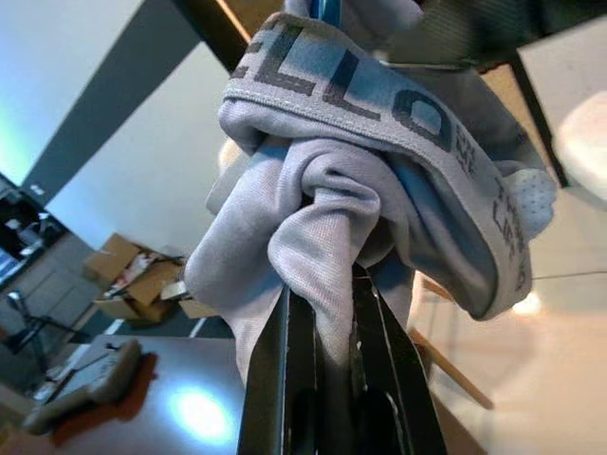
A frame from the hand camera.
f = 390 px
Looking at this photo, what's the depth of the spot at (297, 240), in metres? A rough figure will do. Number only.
0.08

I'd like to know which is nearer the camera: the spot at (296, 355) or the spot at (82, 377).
spot at (296, 355)

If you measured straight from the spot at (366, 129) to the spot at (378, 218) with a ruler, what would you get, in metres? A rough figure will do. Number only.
0.02

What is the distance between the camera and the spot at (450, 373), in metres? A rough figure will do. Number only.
0.81

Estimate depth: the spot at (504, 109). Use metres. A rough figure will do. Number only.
0.14

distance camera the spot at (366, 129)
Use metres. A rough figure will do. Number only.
0.09

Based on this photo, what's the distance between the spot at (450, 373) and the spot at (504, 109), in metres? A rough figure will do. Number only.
0.79

